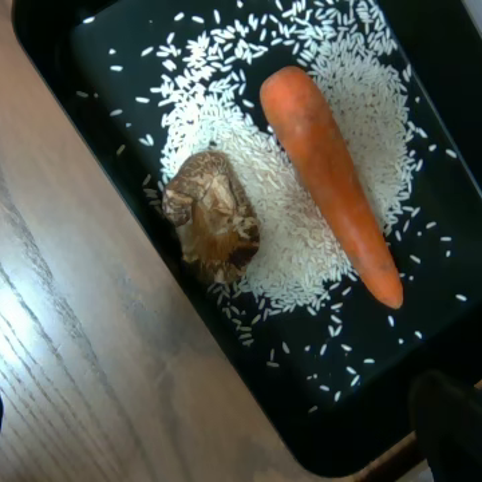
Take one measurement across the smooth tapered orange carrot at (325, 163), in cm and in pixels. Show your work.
Real size ≈ 13.7 cm
Endpoints: (276, 72), (401, 303)
Size in pixels = √((401 − 276)² + (303 − 72)²) = 263 px
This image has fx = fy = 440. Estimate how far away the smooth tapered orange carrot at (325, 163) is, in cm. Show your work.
Depth = focal length × real size ÷ size in pixels = 440 × 13.7 ÷ 263 = 22.9 cm
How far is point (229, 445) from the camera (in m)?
0.24
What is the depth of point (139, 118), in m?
0.23
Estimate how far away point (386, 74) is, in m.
0.24
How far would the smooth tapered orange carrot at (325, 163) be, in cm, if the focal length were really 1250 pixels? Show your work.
Depth = focal length × real size ÷ size in pixels = 1250 × 13.7 ÷ 263 = 65.1 cm
